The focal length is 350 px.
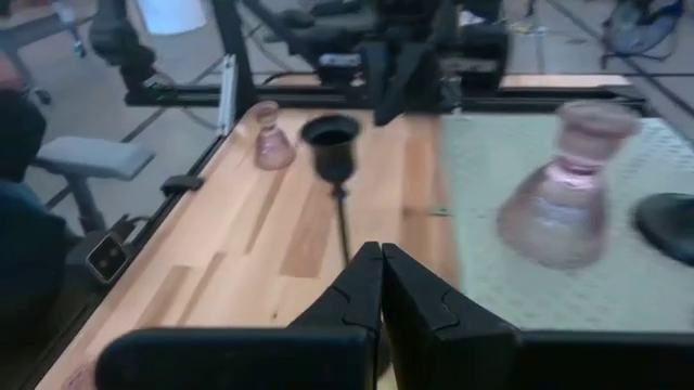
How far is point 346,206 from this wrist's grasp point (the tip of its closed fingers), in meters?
0.378

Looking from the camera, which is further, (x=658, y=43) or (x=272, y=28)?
(x=658, y=43)

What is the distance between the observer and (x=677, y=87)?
8.356 feet

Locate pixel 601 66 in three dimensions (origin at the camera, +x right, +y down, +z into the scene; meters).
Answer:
(2.059, -1.079, 2.850)

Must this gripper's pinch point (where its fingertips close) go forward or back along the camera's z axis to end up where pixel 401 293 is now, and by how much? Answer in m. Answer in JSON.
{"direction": "back", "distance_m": 0.032}

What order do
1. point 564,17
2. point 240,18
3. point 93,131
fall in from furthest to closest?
point 564,17
point 93,131
point 240,18

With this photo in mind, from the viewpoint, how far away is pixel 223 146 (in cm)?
62.3

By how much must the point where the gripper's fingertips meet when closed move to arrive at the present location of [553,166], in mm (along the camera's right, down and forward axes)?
(115, -39, 106)

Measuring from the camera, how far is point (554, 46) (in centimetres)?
323.0

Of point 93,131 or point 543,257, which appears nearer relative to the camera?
point 543,257

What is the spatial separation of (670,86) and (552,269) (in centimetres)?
335.4

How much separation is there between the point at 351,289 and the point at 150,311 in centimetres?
38.1

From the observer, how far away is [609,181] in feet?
0.917

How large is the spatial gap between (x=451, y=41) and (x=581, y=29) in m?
4.280

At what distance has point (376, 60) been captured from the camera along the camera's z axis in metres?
0.311

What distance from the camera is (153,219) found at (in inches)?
19.16

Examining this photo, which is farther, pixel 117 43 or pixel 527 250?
pixel 117 43

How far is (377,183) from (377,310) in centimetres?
45.9

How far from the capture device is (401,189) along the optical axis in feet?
1.665

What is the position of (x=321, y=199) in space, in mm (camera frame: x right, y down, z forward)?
(-38, 1, 500)

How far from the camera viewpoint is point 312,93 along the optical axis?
0.734 metres

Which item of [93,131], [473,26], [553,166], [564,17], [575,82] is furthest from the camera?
[564,17]

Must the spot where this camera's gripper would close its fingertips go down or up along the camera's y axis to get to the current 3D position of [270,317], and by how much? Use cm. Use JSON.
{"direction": "down", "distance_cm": 10.4}

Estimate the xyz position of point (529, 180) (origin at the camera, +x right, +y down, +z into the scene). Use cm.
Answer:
(12.0, -1.2, 23.2)

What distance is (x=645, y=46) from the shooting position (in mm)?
2934

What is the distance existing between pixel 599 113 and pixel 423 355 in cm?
18.8

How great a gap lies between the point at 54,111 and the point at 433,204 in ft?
10.883
